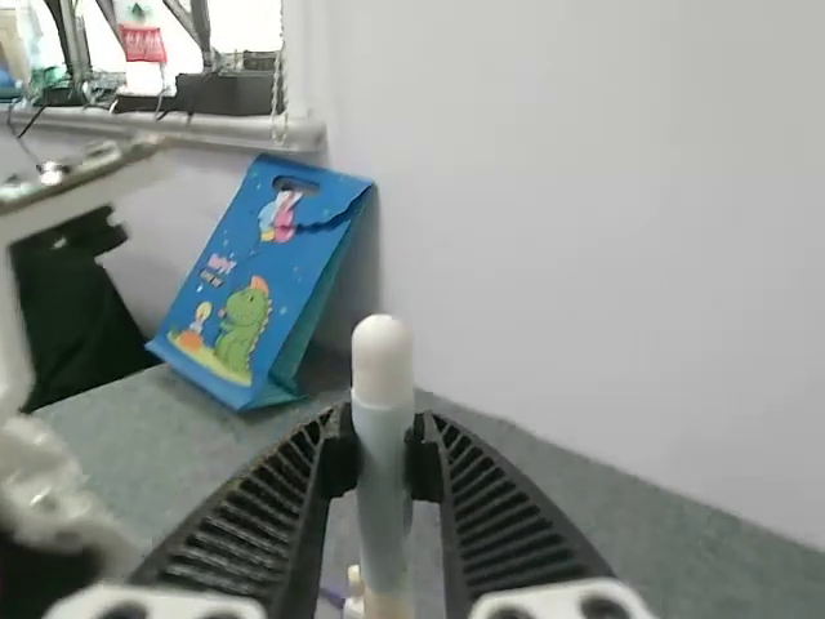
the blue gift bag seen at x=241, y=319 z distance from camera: 59.7 centimetres.
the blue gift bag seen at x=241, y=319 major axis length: 25.7 centimetres.
